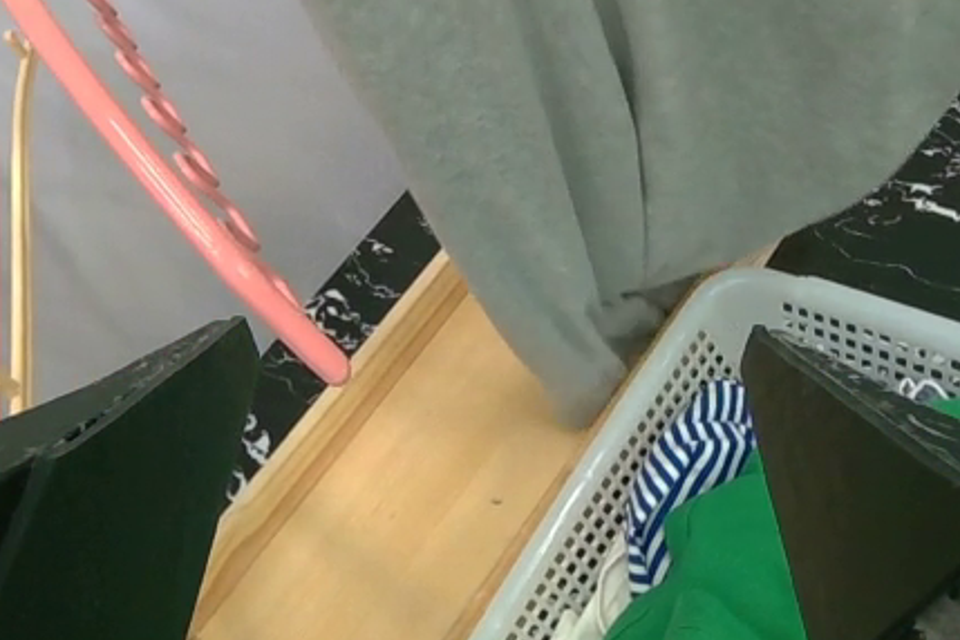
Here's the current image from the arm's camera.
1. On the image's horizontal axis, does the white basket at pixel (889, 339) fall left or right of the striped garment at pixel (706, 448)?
Right
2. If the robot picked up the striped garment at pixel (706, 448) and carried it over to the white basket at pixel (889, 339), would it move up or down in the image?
Up
